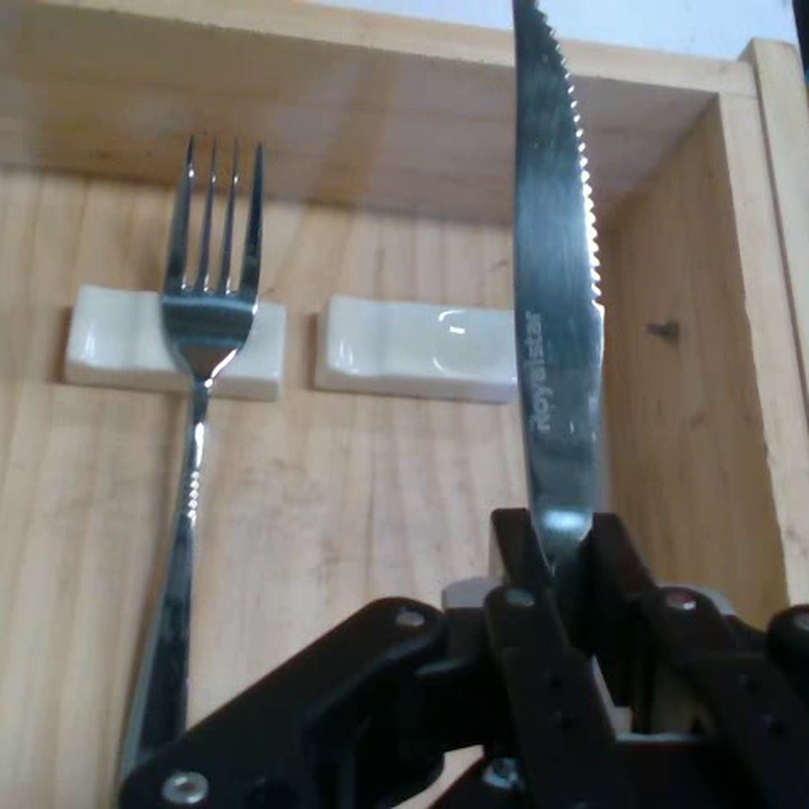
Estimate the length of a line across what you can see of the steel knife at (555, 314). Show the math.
True span ≈ 1.5 cm
Edges: (514, 314), (602, 314)
Span in the image = 602 − 514 = 88 px
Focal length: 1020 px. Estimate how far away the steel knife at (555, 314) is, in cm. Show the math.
Depth = focal length × true span ÷ span in the image = 1020 × 1.5 ÷ 88 = 17.4 cm
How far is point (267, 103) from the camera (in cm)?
36.2
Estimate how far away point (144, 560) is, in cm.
34.2
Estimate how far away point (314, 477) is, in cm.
36.4
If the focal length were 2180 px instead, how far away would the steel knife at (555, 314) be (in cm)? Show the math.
Depth = focal length × true span ÷ span in the image = 2180 × 1.5 ÷ 88 = 37.2 cm
